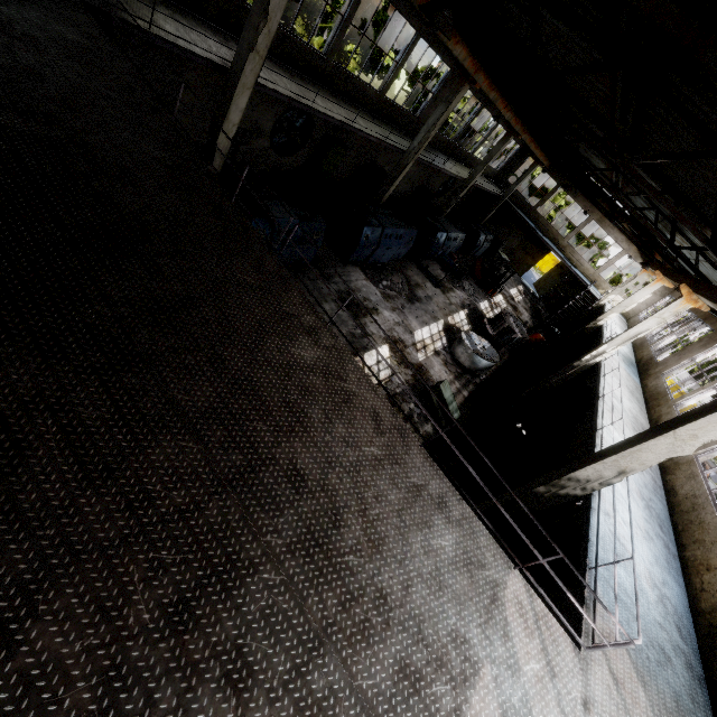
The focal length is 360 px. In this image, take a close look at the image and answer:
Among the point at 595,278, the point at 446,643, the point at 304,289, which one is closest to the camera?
the point at 446,643

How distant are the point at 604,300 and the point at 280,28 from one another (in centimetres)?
2999

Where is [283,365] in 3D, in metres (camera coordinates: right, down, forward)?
(-0.87, 0.09, 4.19)

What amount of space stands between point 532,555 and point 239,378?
10.6m

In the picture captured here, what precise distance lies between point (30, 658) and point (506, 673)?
3.88 m

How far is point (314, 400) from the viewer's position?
415cm

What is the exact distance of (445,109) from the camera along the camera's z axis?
1573 cm

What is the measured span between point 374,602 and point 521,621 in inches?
81.2

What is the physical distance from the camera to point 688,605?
664 cm

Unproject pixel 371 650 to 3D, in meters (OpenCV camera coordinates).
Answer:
(0.10, 2.36, 2.90)

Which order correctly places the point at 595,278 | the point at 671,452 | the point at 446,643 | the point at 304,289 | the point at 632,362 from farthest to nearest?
the point at 595,278, the point at 632,362, the point at 304,289, the point at 671,452, the point at 446,643

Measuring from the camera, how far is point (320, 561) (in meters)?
3.09

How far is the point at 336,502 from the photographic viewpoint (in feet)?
11.6

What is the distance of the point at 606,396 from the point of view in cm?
1218

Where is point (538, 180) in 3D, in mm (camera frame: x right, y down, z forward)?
(18056, -17831, 36000)

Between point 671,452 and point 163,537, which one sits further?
point 671,452

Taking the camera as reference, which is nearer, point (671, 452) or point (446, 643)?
point (446, 643)

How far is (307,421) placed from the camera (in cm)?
391

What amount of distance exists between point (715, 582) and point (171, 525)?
949 cm

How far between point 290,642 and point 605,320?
25.2 metres

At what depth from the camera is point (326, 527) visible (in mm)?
3309

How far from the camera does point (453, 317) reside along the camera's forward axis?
19266mm

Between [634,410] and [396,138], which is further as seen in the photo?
[396,138]
